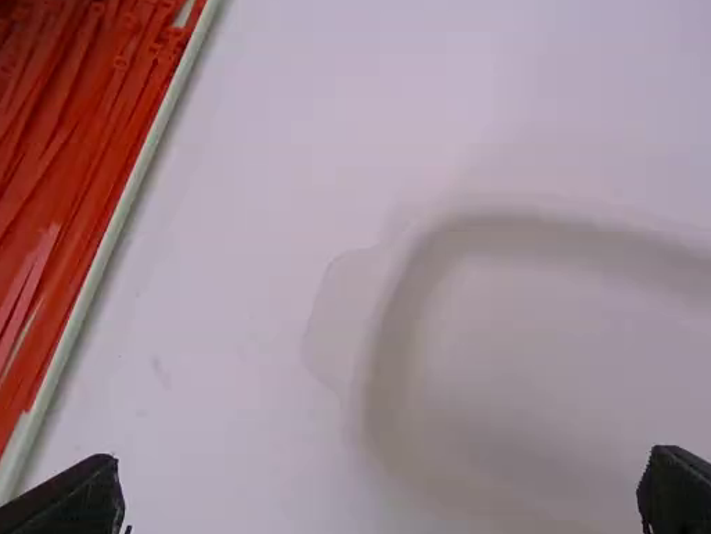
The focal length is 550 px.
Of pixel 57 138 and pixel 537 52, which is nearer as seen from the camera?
pixel 537 52

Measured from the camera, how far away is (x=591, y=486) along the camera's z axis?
229 mm

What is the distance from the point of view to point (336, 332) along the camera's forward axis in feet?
0.748

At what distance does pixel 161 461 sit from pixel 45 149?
0.627 feet

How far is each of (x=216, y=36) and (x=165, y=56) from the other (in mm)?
33

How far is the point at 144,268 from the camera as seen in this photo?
29.9 cm

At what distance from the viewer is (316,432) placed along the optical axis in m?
0.259

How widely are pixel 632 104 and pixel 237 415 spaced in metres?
0.258

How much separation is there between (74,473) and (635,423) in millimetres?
228

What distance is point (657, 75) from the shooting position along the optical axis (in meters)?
0.283

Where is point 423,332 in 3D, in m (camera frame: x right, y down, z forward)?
(0.033, 0.031, 0.260)

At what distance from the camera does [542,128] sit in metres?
0.285

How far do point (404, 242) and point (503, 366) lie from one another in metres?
0.076

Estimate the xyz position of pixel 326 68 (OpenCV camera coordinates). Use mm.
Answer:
(-17, -114, 317)

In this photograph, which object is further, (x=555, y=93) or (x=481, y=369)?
(x=555, y=93)

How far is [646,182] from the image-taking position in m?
0.267

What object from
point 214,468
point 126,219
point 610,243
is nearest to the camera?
point 610,243

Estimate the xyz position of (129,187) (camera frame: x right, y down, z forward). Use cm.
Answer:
(-12.5, -4.4, 30.7)

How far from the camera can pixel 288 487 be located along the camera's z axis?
0.254m

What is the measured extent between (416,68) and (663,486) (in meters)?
0.267

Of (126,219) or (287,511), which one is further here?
(126,219)

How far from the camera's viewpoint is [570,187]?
273 mm

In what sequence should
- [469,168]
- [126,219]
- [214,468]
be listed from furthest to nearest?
[126,219] → [469,168] → [214,468]
